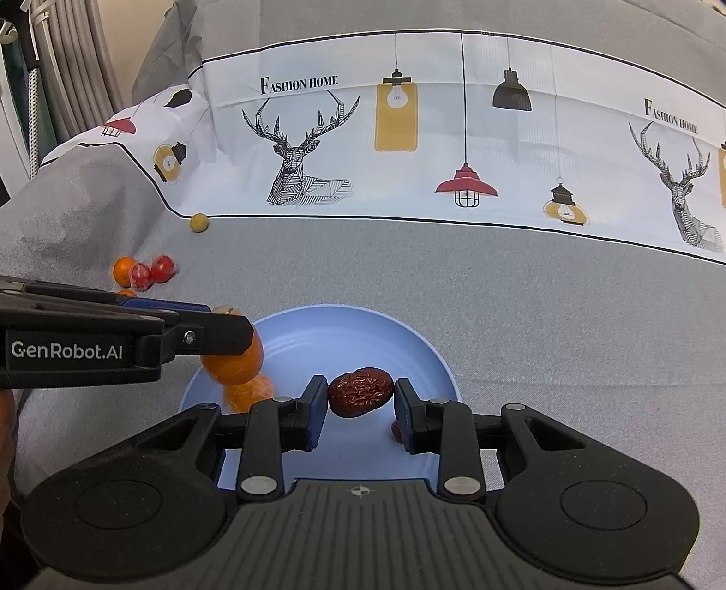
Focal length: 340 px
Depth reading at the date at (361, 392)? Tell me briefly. Around 0.139 meters.
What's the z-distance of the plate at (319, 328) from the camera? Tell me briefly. I'd say 0.277 meters.
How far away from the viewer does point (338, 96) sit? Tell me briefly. That's 0.457 meters.
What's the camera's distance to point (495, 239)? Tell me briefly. Close to 0.361 meters.
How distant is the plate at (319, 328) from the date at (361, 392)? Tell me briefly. I get 0.144 meters.
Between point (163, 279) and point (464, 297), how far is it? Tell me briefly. Around 0.332 meters, point to point.
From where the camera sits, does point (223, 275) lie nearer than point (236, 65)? yes
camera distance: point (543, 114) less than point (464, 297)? no
